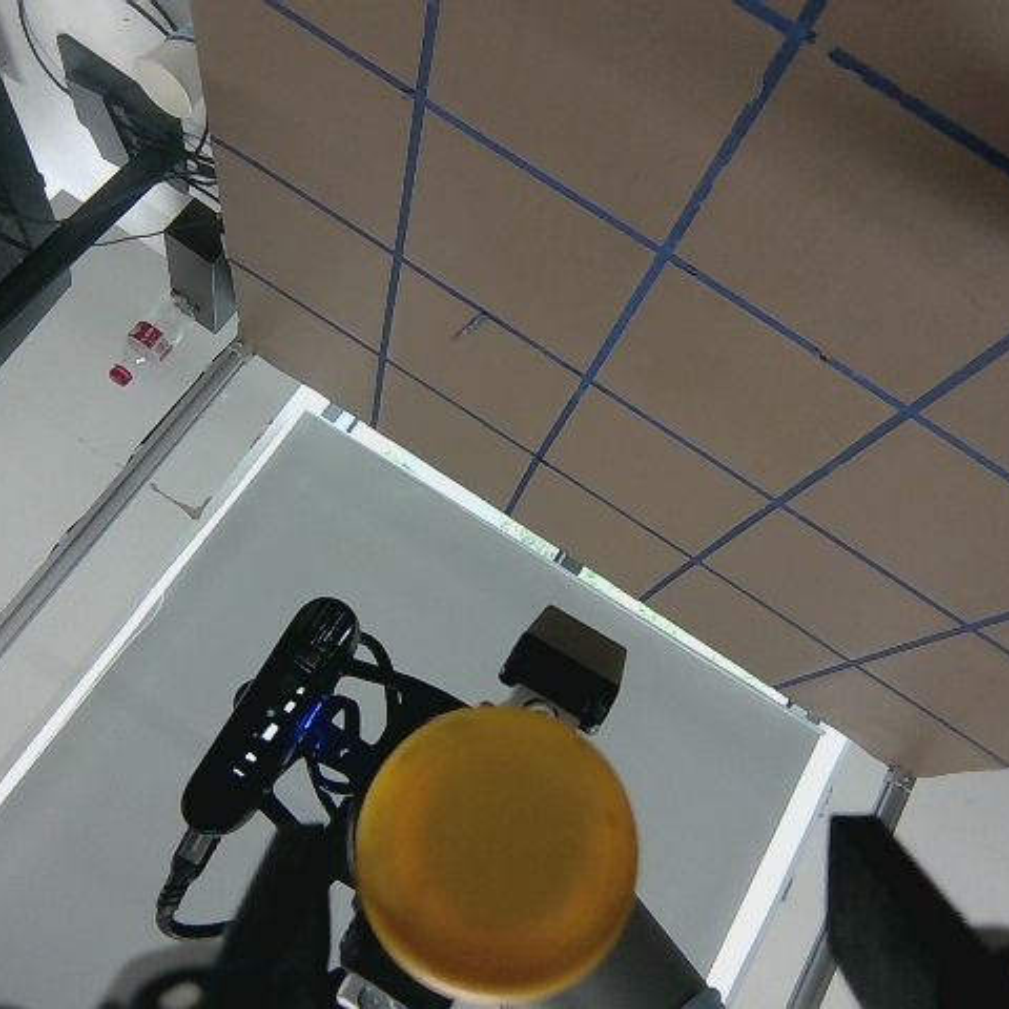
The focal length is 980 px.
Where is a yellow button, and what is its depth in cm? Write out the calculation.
Pixel: (492, 831)
Endpoints: (356, 854), (635, 854)
Span in the image = 635 - 356 = 279 px
Real span ≈ 3.9 cm
Distance from the camera = focal length · real span / span in the image = 980 · 3.9 / 279 = 13.7 cm
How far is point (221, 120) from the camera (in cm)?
96.4
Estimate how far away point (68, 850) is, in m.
2.107
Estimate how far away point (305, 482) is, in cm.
239.2
